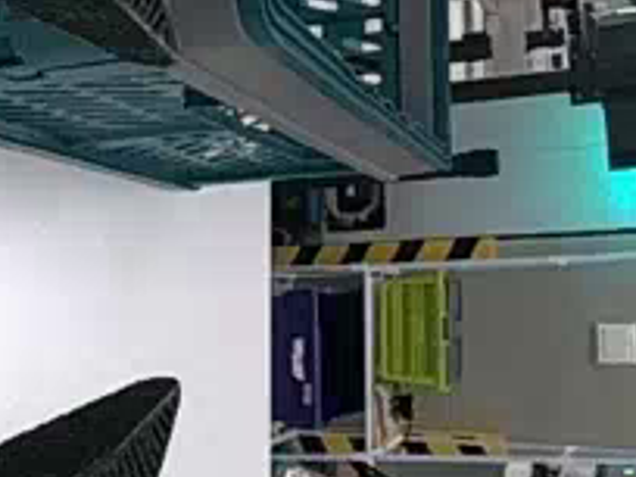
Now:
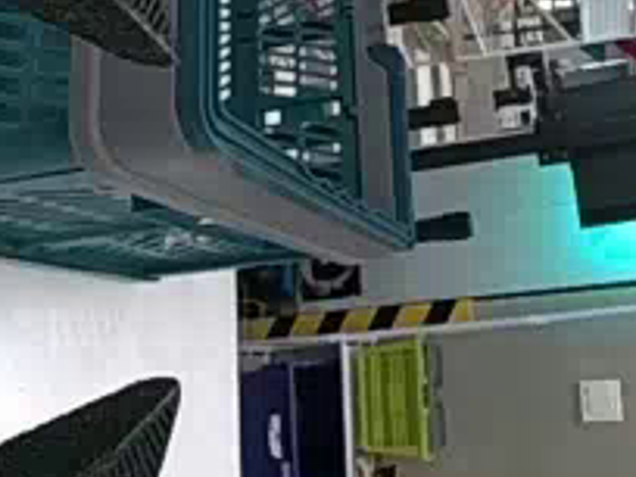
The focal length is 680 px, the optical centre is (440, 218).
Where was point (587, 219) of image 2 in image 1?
[616, 162]
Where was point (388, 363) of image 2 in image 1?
[409, 295]
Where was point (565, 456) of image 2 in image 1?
[579, 395]
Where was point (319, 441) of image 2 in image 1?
[340, 365]
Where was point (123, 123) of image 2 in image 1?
[184, 10]
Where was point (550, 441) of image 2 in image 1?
[564, 379]
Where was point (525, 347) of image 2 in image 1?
[545, 287]
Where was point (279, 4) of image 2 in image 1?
out of view
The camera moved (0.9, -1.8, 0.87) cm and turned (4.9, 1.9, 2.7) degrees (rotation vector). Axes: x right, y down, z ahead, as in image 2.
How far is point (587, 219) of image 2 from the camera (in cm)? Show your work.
In image 1: (616, 162)
Lens distortion: small
Without the rotation = (616, 162) rotated by (-4.9, -1.9, -2.7) degrees = (590, 213)
Shift in y = 213 − 219 = -6 px, too small to triangulate
Depth ≈ 158.5 cm
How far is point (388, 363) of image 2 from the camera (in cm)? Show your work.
In image 1: (409, 295)
Lens distortion: small
Without the rotation = (409, 295) rotated by (-4.9, -1.9, -2.7) degrees = (391, 357)
Shift in y = 357 − 363 = -6 px, too small to triangulate
Depth ≈ 195.6 cm
